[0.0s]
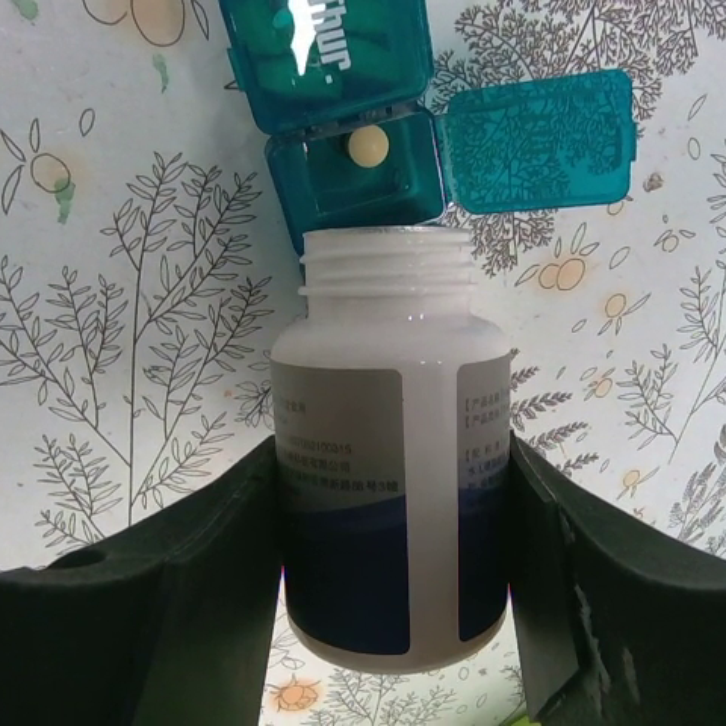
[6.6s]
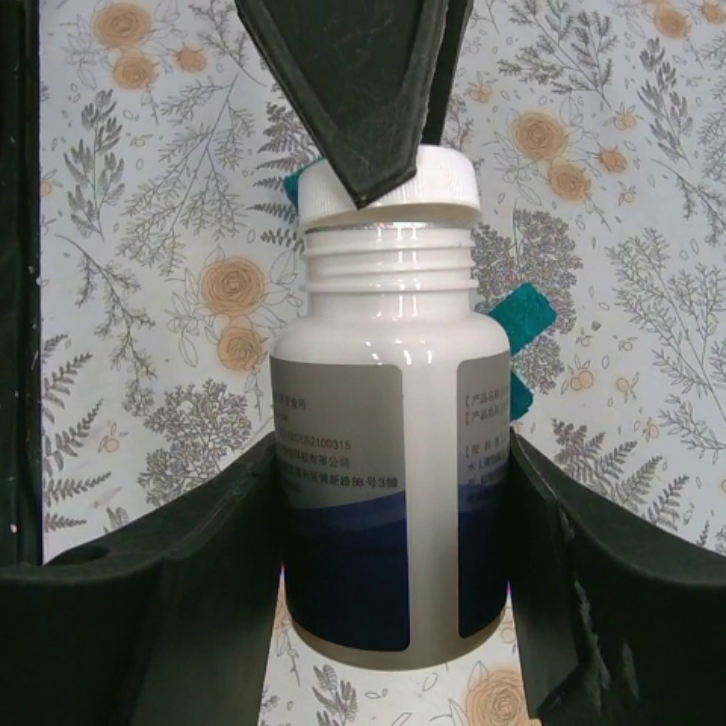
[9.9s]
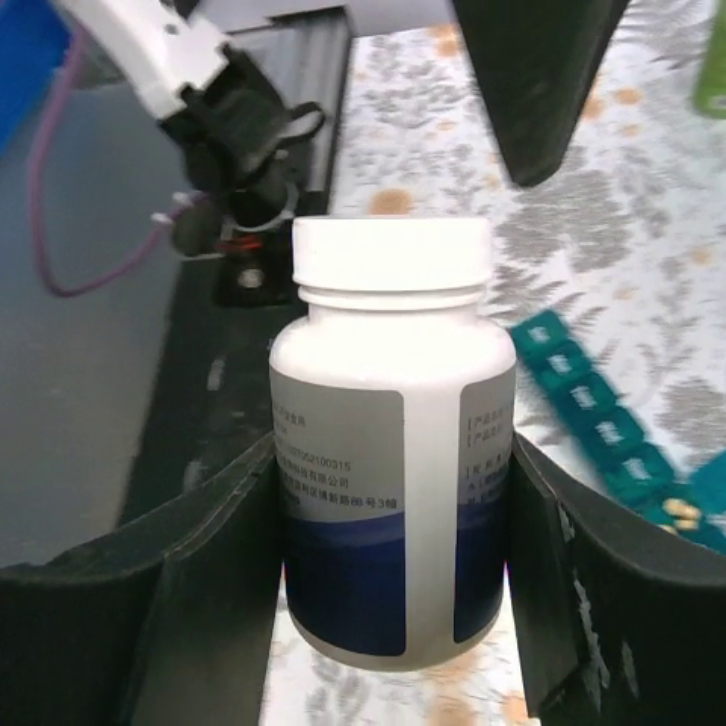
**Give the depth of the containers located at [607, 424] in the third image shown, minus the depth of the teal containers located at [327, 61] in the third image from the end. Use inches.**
10.0 inches

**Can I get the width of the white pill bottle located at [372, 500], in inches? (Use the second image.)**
approximately 1.8 inches

